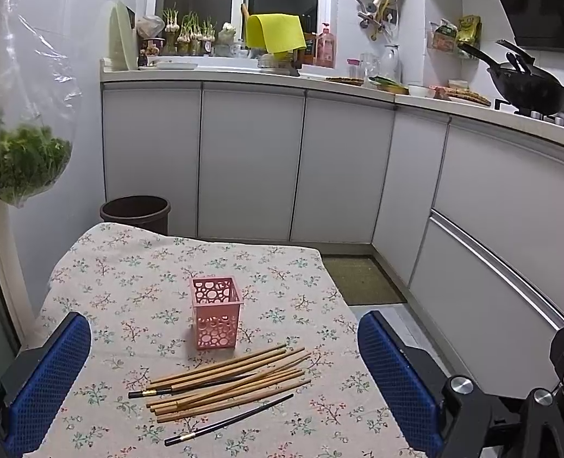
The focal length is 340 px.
Q: The spot at (337, 118) is it farther from camera than the spot at (79, 221)?
A: Yes
Q: I need to know which of the spot at (482, 102) and the spot at (261, 342) is farther from the camera.
A: The spot at (482, 102)
Q: distance from camera to the spot at (146, 81)? Roughly is fine.
A: 1115 mm
Q: Judging from the image, how far is the spot at (79, 221) from the spot at (146, 81)? Roughly is fine.
A: 591 mm
